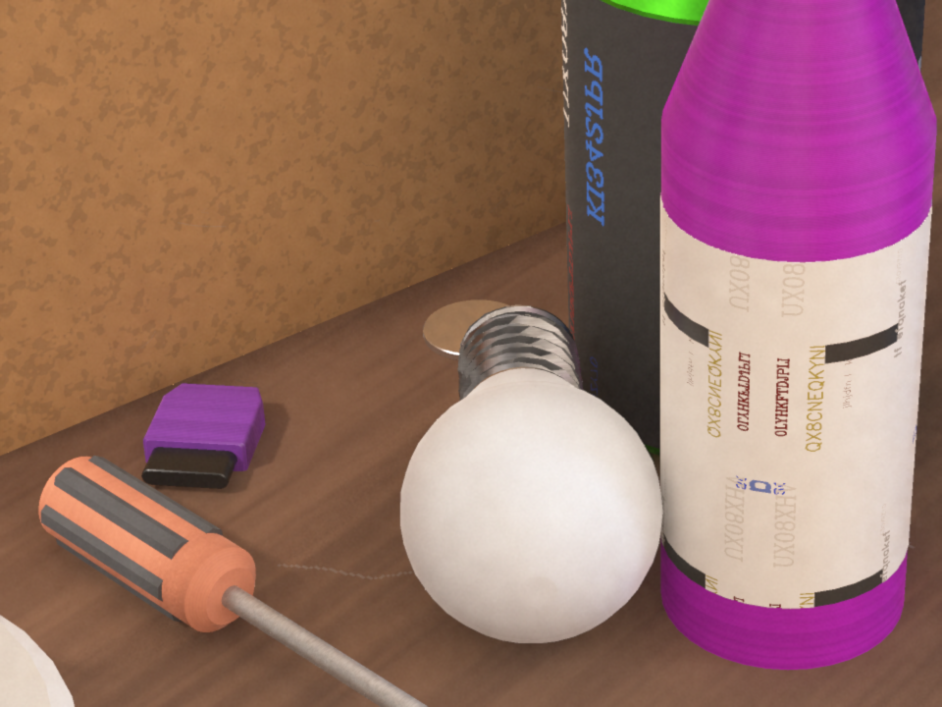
Q: Looking at this photo, what's the depth of the bulb at pixel <529, 490>? Answer in centimeters. Reply in plain English.
A: Estimated at 44.3 centimetres.
Q: how far between the plug at pixel <202, 435> and the surface at <655, 77>
Answer in centimeters. Reply in plain English.
A: Looks like 13.0 centimetres.
Q: I'm trying to tell which is farther from the camera, the surface at <165, 282> or the surface at <898, 592>. Reply in plain English.
A: The surface at <165, 282>, by depth.
Q: In three-dimensional space, how far apart are the bulb at pixel <529, 490> and the screwdriver at pixel <180, 564>? Answer in centimeters. Reply in plain English.
A: Approximately 7.5 centimetres.
